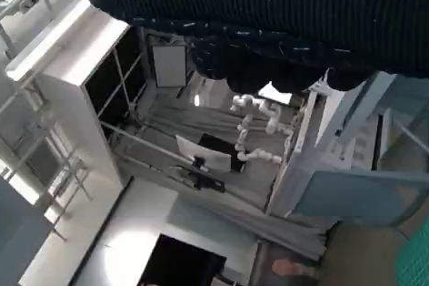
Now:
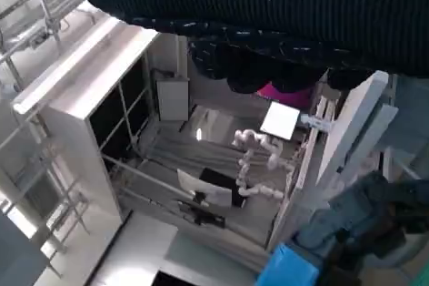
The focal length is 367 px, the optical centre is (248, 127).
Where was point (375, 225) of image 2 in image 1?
moved
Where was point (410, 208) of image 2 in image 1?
moved
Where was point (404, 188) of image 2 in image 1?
moved
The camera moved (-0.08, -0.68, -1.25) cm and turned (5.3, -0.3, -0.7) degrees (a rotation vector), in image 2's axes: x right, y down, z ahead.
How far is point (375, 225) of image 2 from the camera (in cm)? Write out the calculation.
Match in image 1: it moved, so can't triangulate
Depth ≈ 19.4 cm
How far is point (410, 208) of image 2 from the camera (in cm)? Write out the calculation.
Match in image 1: it moved, so can't triangulate
Depth ≈ 20.0 cm
